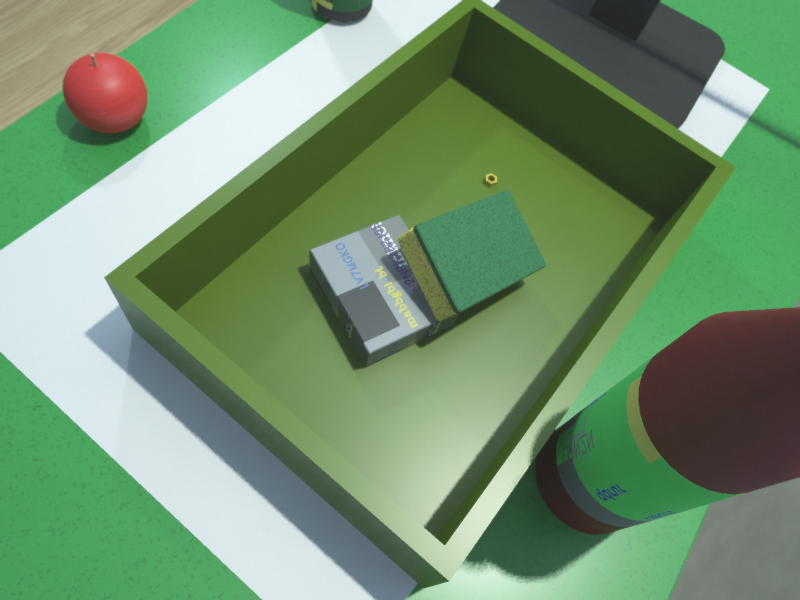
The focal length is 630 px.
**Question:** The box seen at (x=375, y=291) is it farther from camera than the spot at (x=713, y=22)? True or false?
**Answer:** false

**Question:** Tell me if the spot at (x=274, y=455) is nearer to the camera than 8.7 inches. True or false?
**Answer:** false

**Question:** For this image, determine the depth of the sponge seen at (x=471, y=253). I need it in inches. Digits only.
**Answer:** 17.2

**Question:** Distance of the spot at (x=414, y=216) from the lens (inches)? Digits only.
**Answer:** 20.3

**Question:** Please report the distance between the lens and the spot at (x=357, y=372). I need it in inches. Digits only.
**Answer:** 17.6

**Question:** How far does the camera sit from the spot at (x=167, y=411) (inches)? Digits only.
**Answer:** 16.5

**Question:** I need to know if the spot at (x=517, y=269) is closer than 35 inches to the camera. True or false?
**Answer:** true

